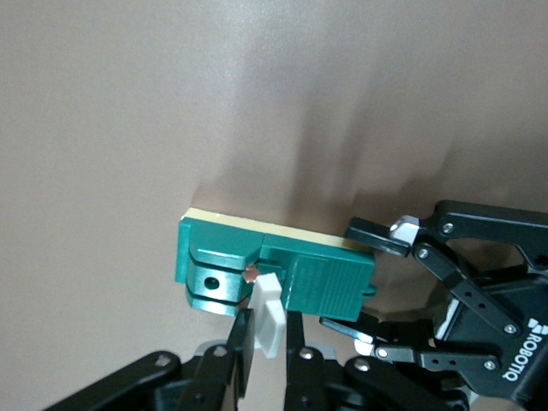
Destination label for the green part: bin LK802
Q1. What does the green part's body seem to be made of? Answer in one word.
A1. Plastic

Q2. How far off is the white lever at (267,315) from whoever took this picture in centimeters?
A2. I'd say 15.5 centimeters.

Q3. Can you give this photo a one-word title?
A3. Robotics

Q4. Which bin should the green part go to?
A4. Bin LK802

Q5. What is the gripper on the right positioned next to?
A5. It is next to the green component with a pale strip along its top.

